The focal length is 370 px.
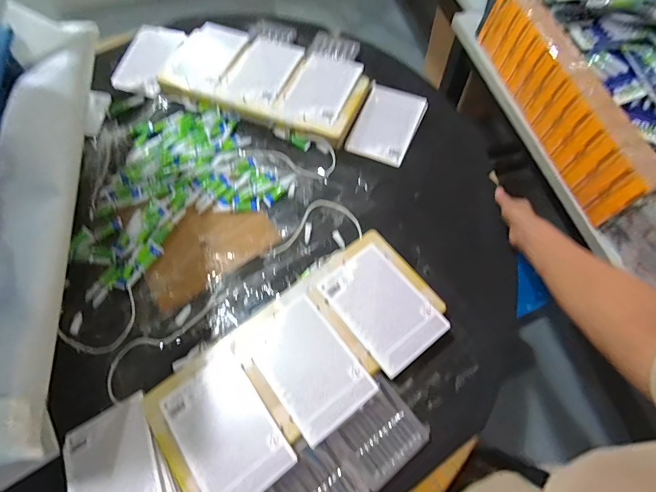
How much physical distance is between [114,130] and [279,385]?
2.035ft

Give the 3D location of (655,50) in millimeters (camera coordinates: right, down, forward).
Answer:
(581, -350, 670)

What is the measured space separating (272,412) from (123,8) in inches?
102.68

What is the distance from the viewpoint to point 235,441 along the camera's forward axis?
475 mm

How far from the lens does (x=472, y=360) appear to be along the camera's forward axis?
560mm

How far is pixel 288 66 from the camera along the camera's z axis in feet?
2.501

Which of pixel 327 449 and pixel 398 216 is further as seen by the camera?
pixel 398 216

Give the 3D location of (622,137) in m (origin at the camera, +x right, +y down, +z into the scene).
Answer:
(0.446, -0.166, 0.573)

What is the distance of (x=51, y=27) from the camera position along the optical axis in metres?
0.572

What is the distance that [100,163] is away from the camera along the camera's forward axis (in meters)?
0.702

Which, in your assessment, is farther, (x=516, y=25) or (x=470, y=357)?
(x=516, y=25)

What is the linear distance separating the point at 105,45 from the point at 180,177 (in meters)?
0.478

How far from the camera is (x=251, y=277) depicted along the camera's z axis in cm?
61.0

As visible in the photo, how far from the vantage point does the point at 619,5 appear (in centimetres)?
72.5

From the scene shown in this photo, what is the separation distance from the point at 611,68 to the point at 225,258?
2.526 ft

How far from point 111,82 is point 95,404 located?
67.8 centimetres

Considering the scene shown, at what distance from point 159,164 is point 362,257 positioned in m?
0.421

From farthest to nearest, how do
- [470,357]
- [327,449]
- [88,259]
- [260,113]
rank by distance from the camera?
[260,113], [88,259], [470,357], [327,449]

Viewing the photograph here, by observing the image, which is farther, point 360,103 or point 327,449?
point 360,103

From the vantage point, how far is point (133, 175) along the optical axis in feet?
2.195

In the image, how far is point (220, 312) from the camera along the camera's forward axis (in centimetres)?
57.9

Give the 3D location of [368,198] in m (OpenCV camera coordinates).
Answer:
(0.073, -0.088, 0.676)

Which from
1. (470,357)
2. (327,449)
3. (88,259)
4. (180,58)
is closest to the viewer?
(327,449)
